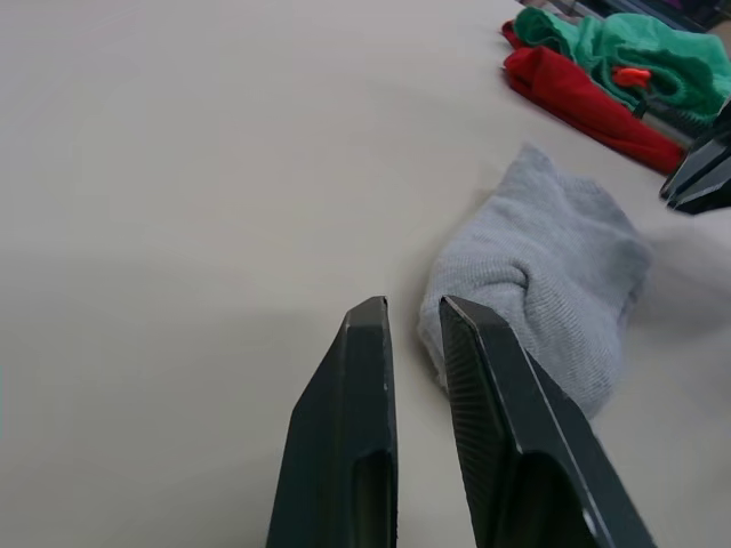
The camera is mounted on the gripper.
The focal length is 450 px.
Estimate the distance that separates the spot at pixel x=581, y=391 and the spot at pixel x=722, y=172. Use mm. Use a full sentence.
The 3D distance between the spot at pixel x=581, y=391 and the spot at pixel x=722, y=172 comes to 134 mm.
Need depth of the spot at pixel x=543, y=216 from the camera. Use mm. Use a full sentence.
The range from the camera to the spot at pixel x=543, y=216 is 206 mm.
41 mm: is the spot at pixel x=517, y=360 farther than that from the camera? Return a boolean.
True
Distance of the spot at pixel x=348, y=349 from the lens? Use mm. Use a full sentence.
Along the camera's viewing axis, the spot at pixel x=348, y=349 is 71 mm out.
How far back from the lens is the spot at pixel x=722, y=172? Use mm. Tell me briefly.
The spot at pixel x=722, y=172 sits 197 mm from the camera.
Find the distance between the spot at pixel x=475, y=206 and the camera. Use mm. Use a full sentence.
The spot at pixel x=475, y=206 lies at roughly 220 mm from the camera.
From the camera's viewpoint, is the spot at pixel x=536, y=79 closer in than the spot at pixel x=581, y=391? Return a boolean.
False
